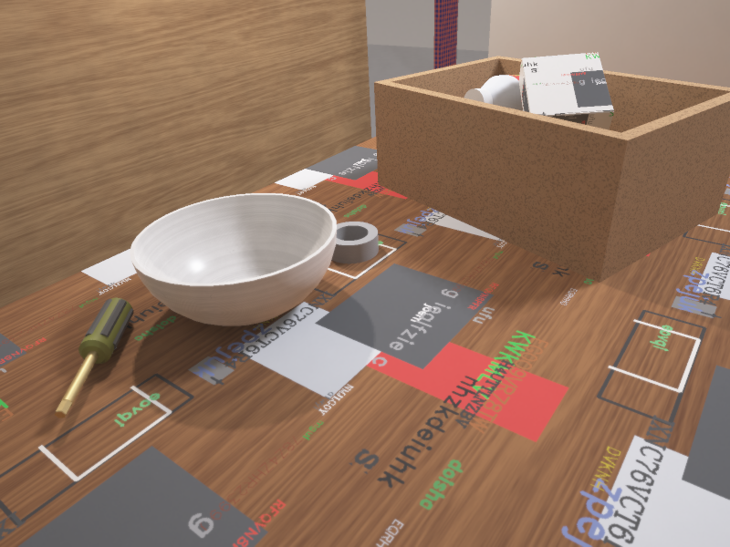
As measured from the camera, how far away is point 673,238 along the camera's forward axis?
0.510m

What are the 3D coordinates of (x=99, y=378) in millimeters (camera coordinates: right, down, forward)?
(-185, 73, 381)

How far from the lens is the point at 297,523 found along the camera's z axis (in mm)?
277

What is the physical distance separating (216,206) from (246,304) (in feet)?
0.489

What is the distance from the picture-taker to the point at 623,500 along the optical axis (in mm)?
279

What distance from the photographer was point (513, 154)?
0.481 meters

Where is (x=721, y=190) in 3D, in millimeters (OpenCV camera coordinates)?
(347, -80, 534)

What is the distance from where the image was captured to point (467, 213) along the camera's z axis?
554 millimetres

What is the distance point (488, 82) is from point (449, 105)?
9.0 centimetres

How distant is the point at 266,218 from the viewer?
1.634 feet

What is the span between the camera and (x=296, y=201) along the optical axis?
1.582ft

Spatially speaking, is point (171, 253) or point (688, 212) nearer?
point (171, 253)

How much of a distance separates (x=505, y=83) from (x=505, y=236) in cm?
17.2

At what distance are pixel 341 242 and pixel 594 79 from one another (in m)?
0.287

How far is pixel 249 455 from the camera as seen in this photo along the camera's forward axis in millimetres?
316

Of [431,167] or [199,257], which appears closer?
[199,257]

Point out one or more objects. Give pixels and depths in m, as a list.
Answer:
- screwdriver [98,345]: 0.383 m
- bowl [236,254]: 0.496 m
- box [567,88]: 0.521 m

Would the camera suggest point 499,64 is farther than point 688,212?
Yes
